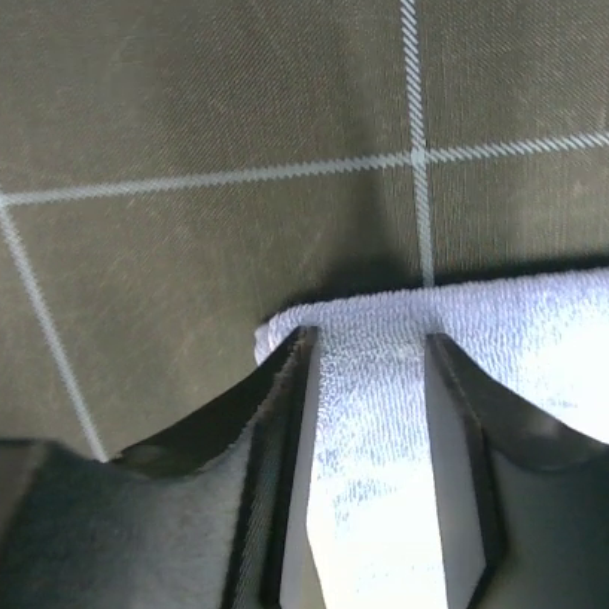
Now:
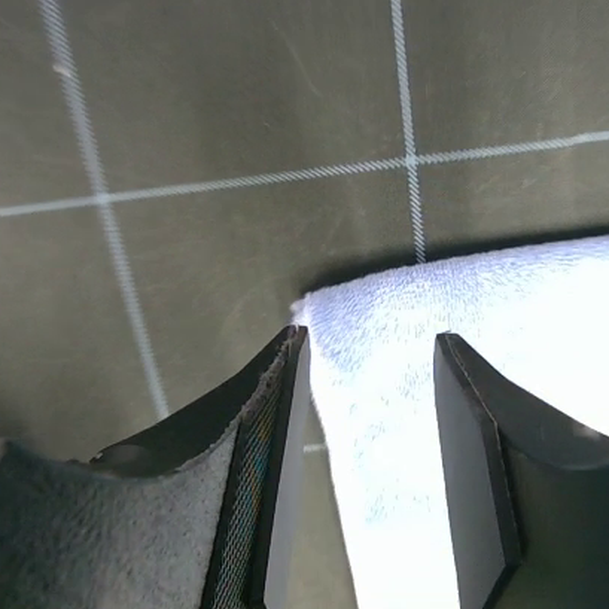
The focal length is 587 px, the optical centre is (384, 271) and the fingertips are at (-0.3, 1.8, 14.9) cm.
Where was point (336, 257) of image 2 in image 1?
[316, 282]
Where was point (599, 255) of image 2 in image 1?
out of view
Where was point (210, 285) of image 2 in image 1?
[151, 313]
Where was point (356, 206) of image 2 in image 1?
[343, 216]
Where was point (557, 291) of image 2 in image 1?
[608, 336]
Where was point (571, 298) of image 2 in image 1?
out of view
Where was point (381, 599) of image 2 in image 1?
out of view
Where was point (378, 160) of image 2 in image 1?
[374, 155]
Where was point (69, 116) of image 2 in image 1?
out of view
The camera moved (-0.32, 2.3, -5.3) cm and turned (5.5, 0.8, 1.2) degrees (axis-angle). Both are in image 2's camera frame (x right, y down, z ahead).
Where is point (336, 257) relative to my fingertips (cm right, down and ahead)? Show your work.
In image 1: (316, 282)
Lens distortion: small
Corrected for the turn = (316, 282) rotated by (-5.5, -0.8, -1.2) degrees = (308, 340)
Disparity in y = 340 - 257 = 83 px
Pixels from centre = 340 - 271 = 69 px
Depth = (focal length * move down - pixels from centre * move ahead) / disparity = (587 * 2.3 - 69 * (-5.3)) / 83 = (1350.1 - (-365.7)) / 83 = 1715.8 / 83 = 20.7 cm
Right of the camera = (x - centre x) * depth / focal length = (336 - 384) * 20.7 / 587 = -1.7 cm
Down from the camera = (y - centre y) * depth / focal length = (257 - 271) * 20.7 / 587 = -0.5 cm
Offset = (right, down, depth) - fingertips = (-1.7, -0.5, 20.7) - (-0.3, 1.8, 14.9) = (-1.4, -2.3, 5.8) cm
Between the fingers? no
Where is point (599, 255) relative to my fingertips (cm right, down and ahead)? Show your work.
In image 1: out of view, so can't triangulate
Depth by eye: about 19.9 cm
Right of the camera = (x - centre x) * depth / focal length = (599 - 384) * 19.9 / 587 = 7.3 cm
Down from the camera = (y - centre y) * depth / focal length = (255 - 271) * 19.9 / 587 = -0.5 cm
Offset = (right, down, depth) - fingertips = (7.3, -0.5, 19.9) - (-0.3, 1.8, 14.9) = (7.6, -2.3, 5.0) cm
Between the fingers? no
